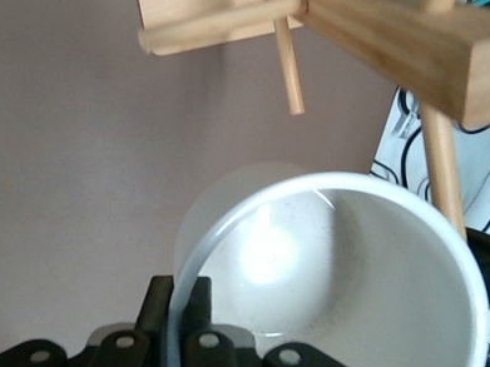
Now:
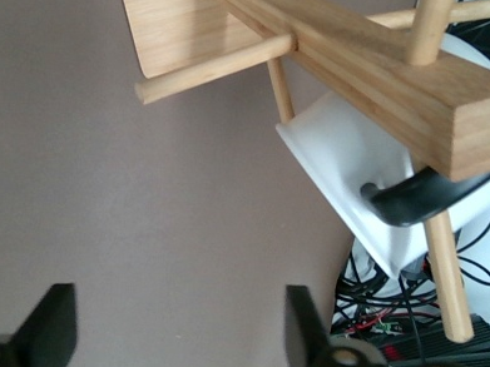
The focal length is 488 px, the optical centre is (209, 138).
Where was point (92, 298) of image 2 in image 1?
[81, 275]
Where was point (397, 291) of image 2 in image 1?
hidden
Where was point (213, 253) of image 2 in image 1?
hidden
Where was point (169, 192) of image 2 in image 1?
[166, 171]
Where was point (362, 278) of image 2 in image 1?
hidden
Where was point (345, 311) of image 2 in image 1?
hidden
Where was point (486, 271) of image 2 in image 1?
hidden
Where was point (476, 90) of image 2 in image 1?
out of view
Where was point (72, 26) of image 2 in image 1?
out of view
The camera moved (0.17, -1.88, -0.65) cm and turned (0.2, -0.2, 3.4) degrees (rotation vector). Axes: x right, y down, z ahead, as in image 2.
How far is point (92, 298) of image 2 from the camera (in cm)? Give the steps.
Same point in image 1: (81, 275)
Lens distortion: small
With the camera's turn undone = (81, 275) rotated by (-0.2, 0.2, -3.4) degrees = (91, 284)
Shift in y = 284 - 298 = -14 px
Pixels from centre = 284 - 138 = 146 px
Depth = (focal length * move down - pixels from centre * move ahead) / shift = (488 * (-1.88) - 146 * (-0.65)) / (-14) = (-917.44 - (-94.9)) / (-14) = -822.54 / (-14) = 58.8 cm
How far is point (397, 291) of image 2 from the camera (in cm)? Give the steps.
Same point in image 1: hidden, so can't triangulate
Depth by eye ~ 70.9 cm
